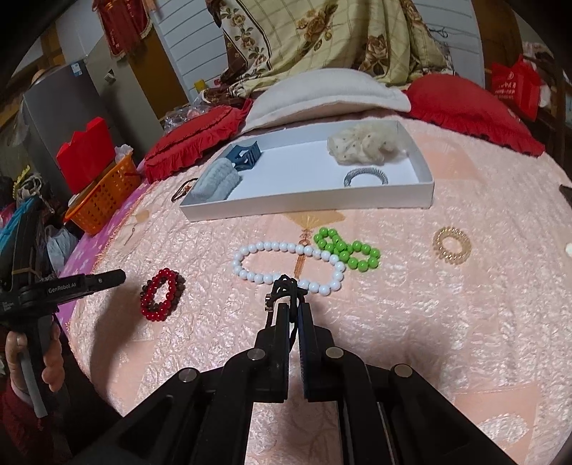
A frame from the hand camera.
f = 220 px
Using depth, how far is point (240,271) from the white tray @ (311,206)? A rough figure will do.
11 centimetres
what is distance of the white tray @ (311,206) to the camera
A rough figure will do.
24 centimetres
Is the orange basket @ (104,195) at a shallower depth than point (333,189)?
no
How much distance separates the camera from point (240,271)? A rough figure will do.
22 centimetres
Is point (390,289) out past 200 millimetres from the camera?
no
